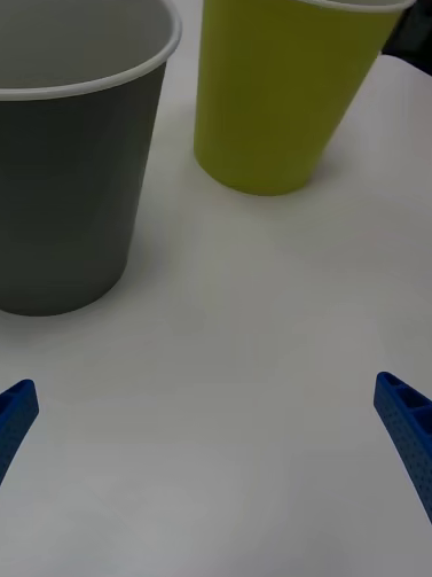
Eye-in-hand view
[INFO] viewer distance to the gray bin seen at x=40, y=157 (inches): 9.7
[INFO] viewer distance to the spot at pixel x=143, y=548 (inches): 12.2
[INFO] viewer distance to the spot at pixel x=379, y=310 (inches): 18.3
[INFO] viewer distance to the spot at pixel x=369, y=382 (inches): 16.3
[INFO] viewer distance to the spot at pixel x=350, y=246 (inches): 20.2
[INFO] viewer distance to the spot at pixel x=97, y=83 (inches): 8.9
